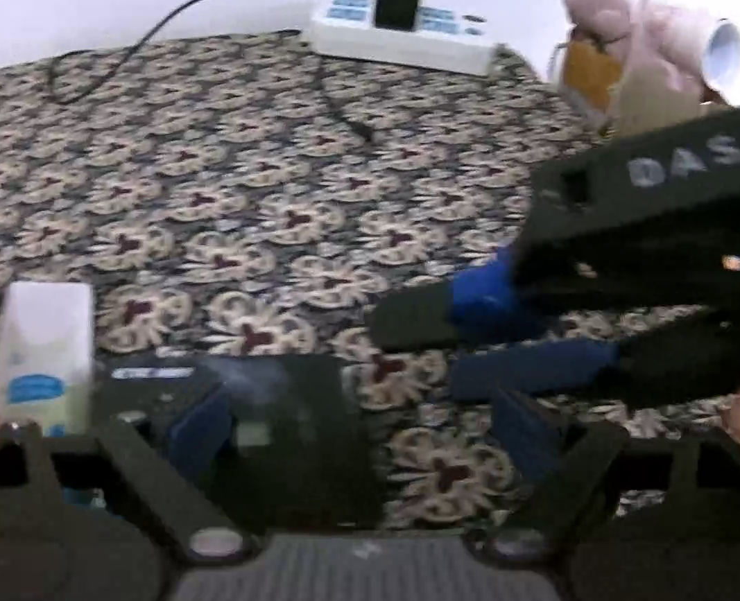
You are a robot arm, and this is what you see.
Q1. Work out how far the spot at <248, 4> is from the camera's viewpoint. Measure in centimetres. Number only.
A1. 42.4

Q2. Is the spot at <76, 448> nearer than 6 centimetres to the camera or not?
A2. nope

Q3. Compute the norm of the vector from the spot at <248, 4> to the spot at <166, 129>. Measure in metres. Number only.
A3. 0.203

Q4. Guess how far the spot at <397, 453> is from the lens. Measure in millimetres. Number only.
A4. 182

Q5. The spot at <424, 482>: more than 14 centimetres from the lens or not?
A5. yep

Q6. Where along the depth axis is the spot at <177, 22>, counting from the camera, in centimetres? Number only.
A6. 41.5

